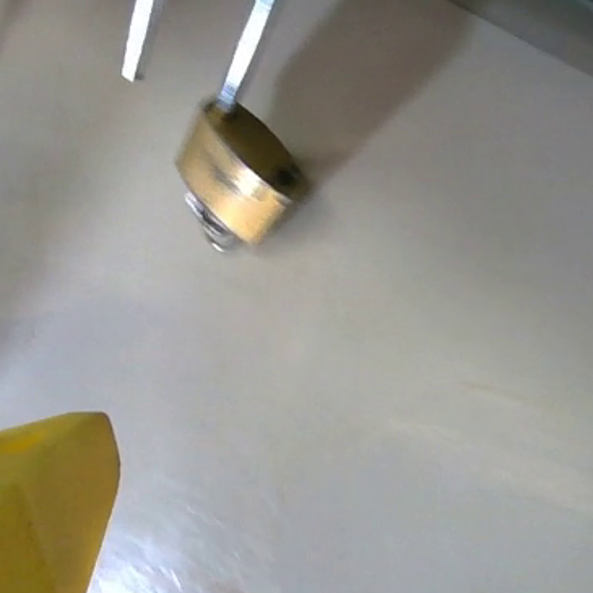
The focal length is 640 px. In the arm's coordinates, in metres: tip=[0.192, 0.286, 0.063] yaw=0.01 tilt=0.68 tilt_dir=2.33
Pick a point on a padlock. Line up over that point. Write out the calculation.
Padlock: pixel (239, 189)
Spot straight below the gripper: (501, 382)
Error right in the picture ~ -0.056 m
Error up in the picture ~ 0.042 m
Picture right, in the arm's axes = (cos(yaw), sin(yaw)) = (cos(0.01), sin(0.01)) = (1.000, 0.010)
Picture up, in the arm's axes = (-sin(yaw), cos(yaw)) = (-0.010, 1.000)
Move = error right * picture right + error up * picture up = -0.056 * (1.000, 0.010) + 0.042 * (-0.010, 1.000) = (-0.056, 0.041) m
Target = tip + move = (0.192, 0.286) + (-0.056, 0.041) = (0.136, 0.327) m
Length of the move = sqrt((-0.056)**2 + 0.041**2) = 0.069 m
Lined up before moving (within 0.02 m)? 0.069 >= 0.02, so no
